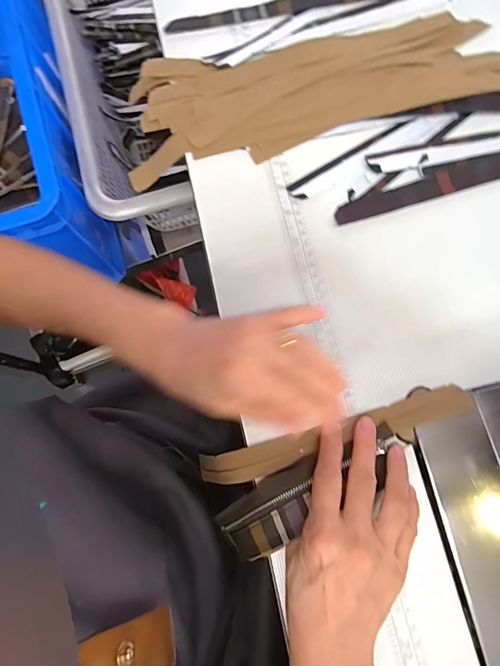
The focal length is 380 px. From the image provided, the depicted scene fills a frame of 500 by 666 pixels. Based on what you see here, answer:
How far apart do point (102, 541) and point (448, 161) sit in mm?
392

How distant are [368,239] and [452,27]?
0.250 m

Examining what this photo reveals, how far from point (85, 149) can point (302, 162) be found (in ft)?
1.065

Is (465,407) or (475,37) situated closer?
(465,407)

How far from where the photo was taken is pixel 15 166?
1.736ft

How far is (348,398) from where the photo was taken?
0.934 ft

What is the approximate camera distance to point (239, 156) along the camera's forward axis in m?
0.343

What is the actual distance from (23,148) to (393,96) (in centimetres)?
47.7

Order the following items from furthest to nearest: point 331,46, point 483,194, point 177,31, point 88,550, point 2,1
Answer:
point 2,1 → point 177,31 → point 331,46 → point 483,194 → point 88,550

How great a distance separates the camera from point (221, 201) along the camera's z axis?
0.334m

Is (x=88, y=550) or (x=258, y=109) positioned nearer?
(x=88, y=550)

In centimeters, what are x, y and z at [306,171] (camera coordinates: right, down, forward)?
(5.2, -14.5, 33.4)

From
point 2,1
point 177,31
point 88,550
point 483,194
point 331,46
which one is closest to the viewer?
point 88,550

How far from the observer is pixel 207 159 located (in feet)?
1.141

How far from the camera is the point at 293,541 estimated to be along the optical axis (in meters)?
0.248

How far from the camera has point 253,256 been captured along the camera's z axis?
31.9 cm

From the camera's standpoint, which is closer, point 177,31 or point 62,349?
point 177,31

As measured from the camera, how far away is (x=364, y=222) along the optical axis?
31.7cm

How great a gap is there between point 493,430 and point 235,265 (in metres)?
0.239

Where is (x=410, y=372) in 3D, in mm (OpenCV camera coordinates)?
(127, 31, 287)

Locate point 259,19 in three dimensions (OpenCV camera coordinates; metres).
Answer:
(0.011, -0.315, 0.381)

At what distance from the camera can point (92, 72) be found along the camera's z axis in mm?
608

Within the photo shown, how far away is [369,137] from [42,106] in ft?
1.422
